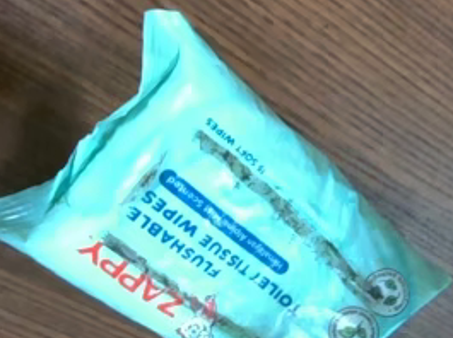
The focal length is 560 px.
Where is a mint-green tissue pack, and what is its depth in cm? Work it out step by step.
Position in the image: (199, 219)
Endpoints: (149, 328), (305, 140)
Size in the image = sqrt((305 - 149)**2 + (328 - 140)**2) = 244 px
Real size ~ 6.5 cm
Distance = focal length * real size / size in the image = 560 * 6.5 / 244 = 14.9 cm
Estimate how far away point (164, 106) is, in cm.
13.4
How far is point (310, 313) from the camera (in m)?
0.151
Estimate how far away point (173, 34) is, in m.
0.133
